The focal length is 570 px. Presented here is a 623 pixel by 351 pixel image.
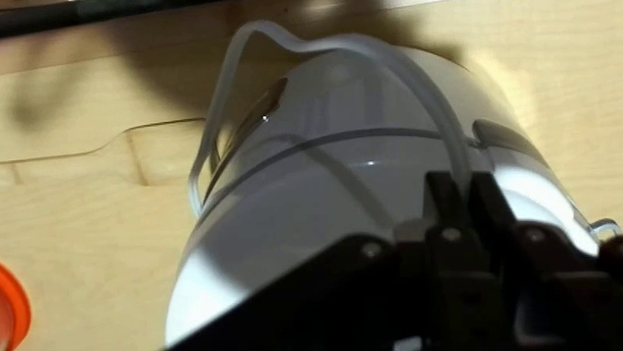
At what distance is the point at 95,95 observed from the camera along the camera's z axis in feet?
1.725

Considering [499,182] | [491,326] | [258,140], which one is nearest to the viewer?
[491,326]

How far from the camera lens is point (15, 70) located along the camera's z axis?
1.708 feet

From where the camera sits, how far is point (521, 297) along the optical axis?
12.2cm

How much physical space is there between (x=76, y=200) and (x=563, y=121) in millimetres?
471

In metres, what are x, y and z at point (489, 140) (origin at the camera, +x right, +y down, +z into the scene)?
(0.097, -0.019, 0.304)

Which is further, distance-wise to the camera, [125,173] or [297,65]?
[125,173]

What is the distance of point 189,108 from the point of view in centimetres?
52.7

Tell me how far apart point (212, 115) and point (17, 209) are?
231 millimetres

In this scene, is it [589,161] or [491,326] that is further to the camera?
[589,161]

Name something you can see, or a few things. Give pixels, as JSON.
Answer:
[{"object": "cable", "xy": [357, 44]}]

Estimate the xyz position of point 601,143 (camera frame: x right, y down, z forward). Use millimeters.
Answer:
(273, -30, 520)

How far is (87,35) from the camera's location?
20.03 inches

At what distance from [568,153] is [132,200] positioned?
0.422 m

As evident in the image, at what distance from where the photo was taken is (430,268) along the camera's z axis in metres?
0.115

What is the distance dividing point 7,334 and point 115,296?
0.112 m

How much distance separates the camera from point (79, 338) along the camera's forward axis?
663 mm

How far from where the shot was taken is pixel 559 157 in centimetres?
52.8
